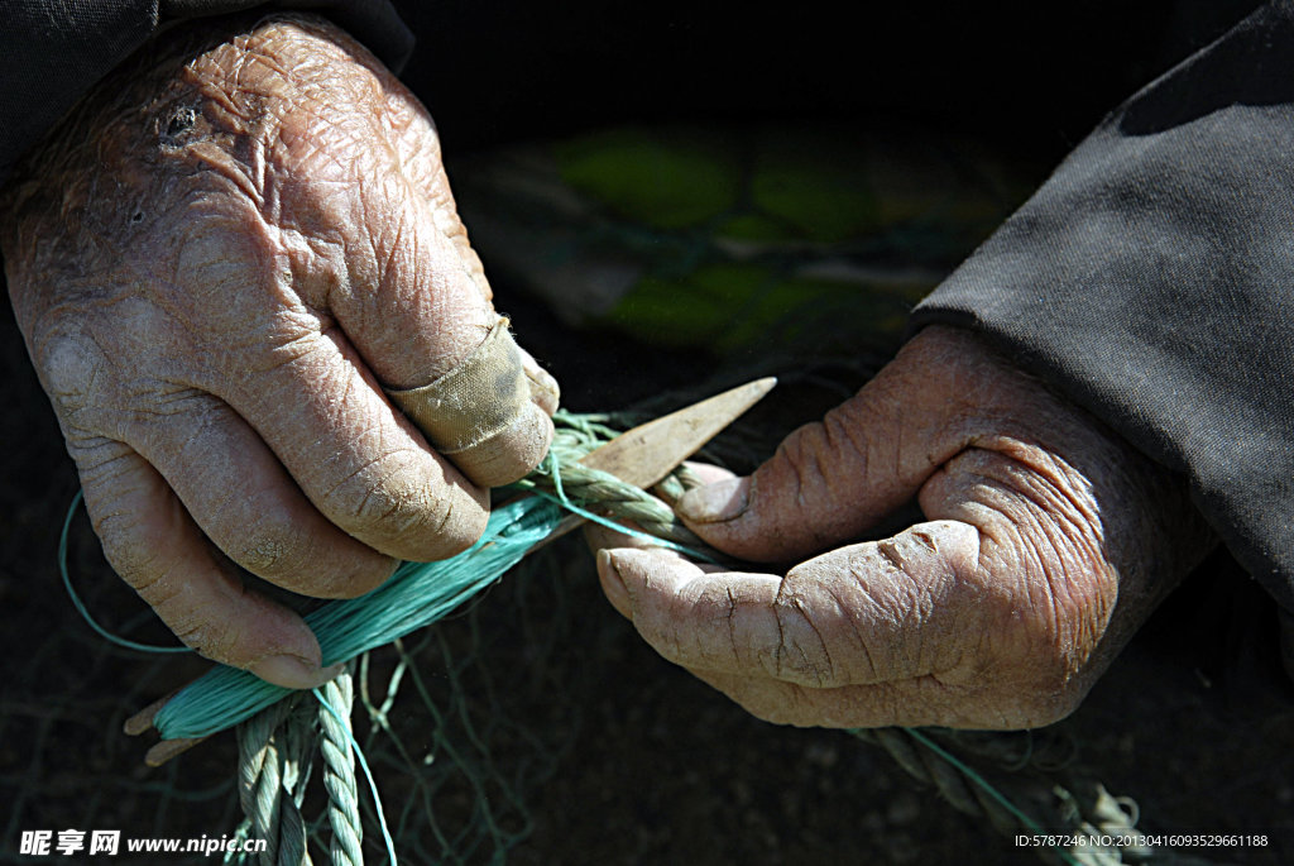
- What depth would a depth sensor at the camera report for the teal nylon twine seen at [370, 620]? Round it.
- Approximately 33 centimeters.
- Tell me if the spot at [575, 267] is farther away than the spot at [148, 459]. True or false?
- true
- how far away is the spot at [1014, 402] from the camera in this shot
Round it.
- That's 32 centimeters.
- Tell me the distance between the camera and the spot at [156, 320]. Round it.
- Somewhere near 28 centimeters.
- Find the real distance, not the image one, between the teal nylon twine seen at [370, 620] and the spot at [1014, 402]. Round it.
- Close to 15 centimeters.
